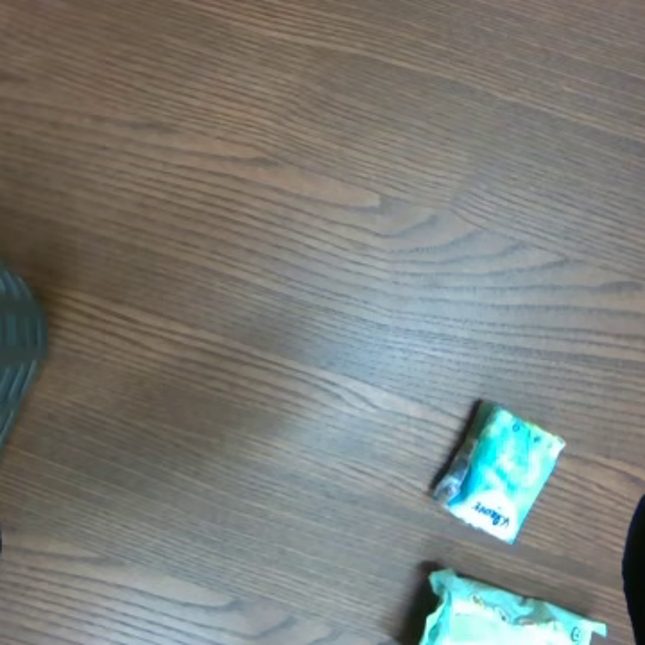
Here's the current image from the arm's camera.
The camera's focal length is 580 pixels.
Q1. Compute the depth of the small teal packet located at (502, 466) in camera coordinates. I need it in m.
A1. 0.354 m

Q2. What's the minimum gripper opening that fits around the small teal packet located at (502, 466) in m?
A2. 0.053 m

